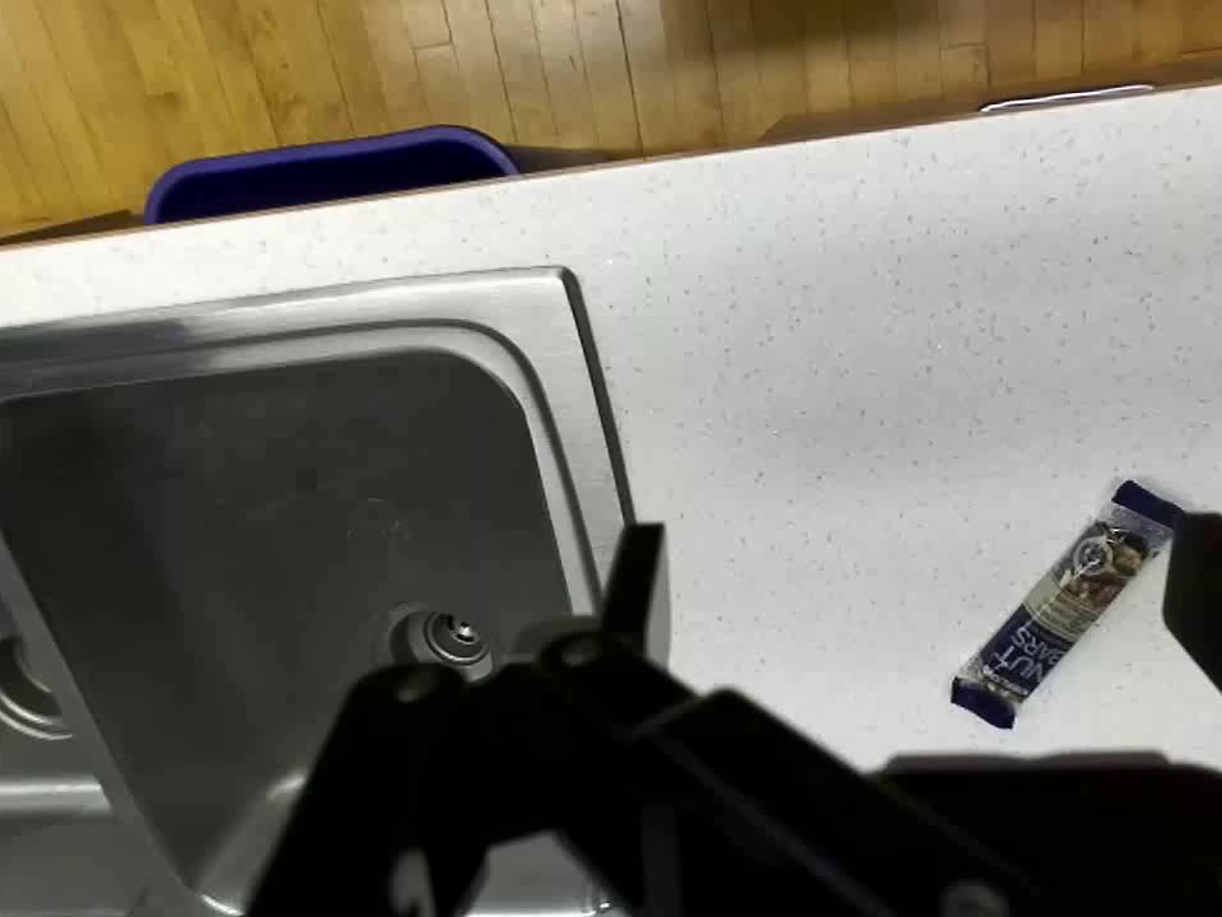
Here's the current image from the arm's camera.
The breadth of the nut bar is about 3.6 centimetres.
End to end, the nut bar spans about 15.8 centimetres.
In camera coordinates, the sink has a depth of 47.1 centimetres.
